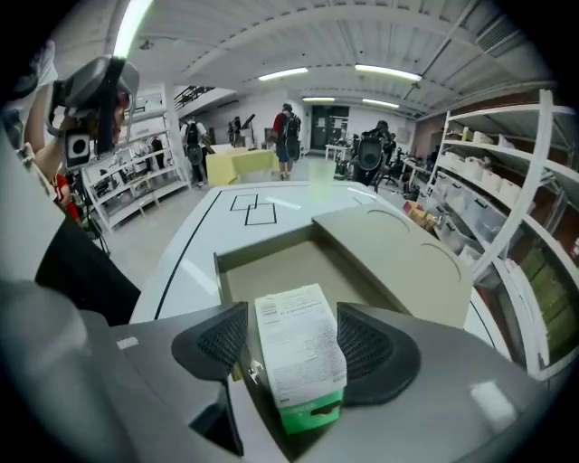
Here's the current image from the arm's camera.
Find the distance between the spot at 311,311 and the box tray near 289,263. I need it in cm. 7.8 centimetres
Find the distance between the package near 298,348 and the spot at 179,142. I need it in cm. 368.0 centimetres
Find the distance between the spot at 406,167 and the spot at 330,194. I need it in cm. 514.3 centimetres
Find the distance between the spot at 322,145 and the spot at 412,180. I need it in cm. 371.4 centimetres
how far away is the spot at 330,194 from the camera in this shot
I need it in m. 0.414 metres
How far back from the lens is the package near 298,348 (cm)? 10.3 centimetres
